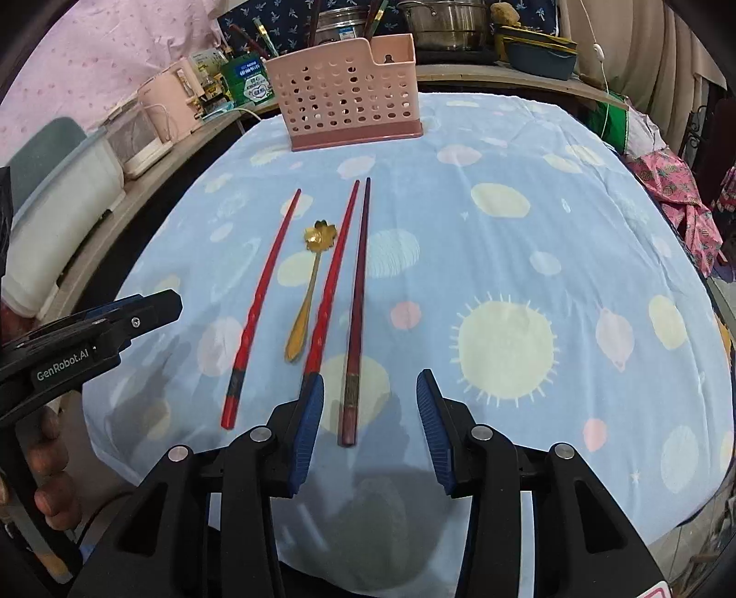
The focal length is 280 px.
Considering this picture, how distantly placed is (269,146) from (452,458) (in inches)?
18.62

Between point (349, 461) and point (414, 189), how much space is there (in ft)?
0.728

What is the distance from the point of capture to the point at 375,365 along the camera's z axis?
158mm

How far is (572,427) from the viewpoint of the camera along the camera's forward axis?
0.377ft

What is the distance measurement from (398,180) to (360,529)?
0.276 meters

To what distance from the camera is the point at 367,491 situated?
12.0 centimetres

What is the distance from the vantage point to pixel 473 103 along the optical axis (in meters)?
0.382

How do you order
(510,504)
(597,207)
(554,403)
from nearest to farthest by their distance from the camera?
(510,504), (554,403), (597,207)

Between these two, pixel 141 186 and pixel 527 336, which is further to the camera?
pixel 141 186

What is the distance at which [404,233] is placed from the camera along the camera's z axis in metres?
0.211

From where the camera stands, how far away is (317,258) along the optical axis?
21.6 cm

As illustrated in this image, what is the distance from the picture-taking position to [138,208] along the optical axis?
352mm

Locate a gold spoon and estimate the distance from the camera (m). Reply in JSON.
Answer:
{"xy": [300, 331], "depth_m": 0.178}

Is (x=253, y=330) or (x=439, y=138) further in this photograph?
(x=439, y=138)

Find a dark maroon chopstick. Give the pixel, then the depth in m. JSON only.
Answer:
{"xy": [359, 299], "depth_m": 0.185}

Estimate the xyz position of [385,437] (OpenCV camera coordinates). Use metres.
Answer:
(0.008, 0.065, 0.135)

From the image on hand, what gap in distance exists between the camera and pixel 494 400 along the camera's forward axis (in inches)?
5.29

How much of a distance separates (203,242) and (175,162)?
1.082 feet

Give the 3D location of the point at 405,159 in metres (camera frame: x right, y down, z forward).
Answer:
(0.038, -0.161, 0.276)

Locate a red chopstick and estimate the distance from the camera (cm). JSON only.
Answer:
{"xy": [255, 308], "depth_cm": 19.7}

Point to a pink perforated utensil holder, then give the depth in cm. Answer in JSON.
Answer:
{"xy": [345, 101], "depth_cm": 28.7}
